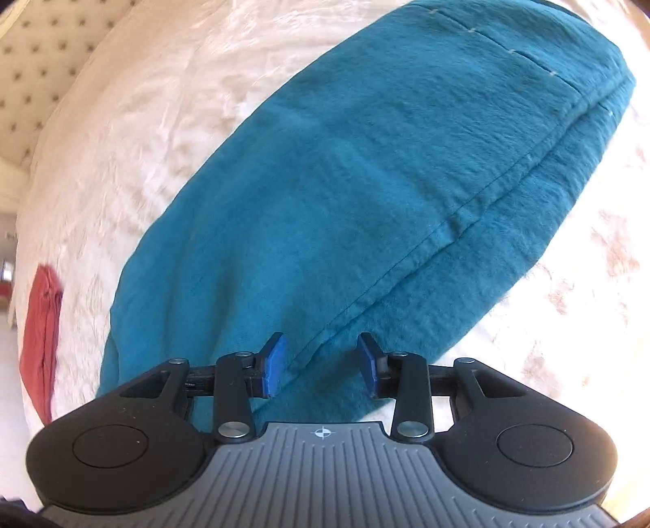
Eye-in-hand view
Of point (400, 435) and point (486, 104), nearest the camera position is point (400, 435).
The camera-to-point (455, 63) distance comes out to 181 mm.
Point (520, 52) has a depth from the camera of 158 mm.
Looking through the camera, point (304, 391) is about 154 mm away.
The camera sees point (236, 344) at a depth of 164 mm.
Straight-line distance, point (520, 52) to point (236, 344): 310 mm.
